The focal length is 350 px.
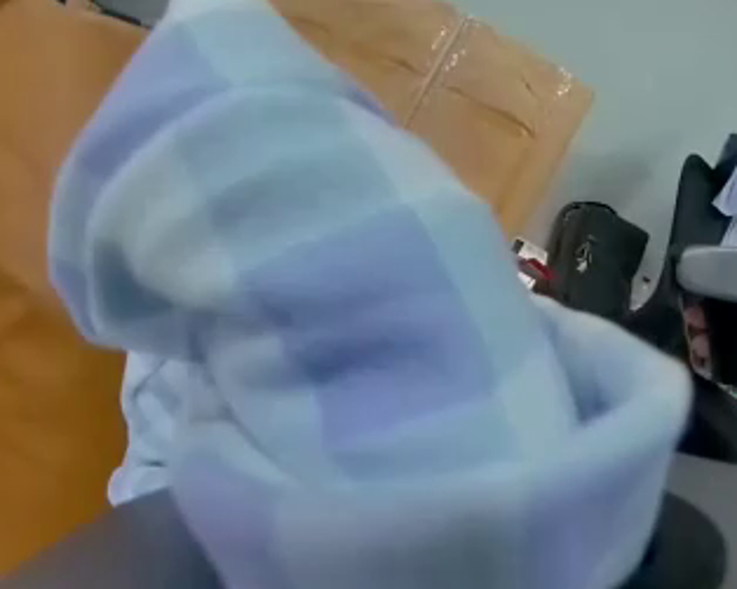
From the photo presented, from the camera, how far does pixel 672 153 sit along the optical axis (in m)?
0.884

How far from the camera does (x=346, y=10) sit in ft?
2.546

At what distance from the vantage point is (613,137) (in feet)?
3.035

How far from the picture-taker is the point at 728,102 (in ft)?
2.419

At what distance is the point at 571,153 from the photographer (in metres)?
0.986

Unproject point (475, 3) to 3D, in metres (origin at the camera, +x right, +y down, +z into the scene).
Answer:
(0.288, -0.928, 0.868)

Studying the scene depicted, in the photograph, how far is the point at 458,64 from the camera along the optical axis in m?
0.768

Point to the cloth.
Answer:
[350,418]

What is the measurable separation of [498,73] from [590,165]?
50.4 cm

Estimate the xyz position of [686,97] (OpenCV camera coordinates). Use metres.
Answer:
(1.083, -0.687, 0.789)

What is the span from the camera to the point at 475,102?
0.793m

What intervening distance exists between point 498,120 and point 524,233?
0.473m

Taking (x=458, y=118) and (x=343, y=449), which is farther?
(x=458, y=118)

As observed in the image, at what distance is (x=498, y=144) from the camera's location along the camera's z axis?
2.685 feet

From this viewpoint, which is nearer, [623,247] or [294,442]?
[294,442]

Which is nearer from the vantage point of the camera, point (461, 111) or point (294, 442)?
point (294, 442)

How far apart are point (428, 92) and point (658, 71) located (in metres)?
0.857

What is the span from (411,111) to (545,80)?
0.368m
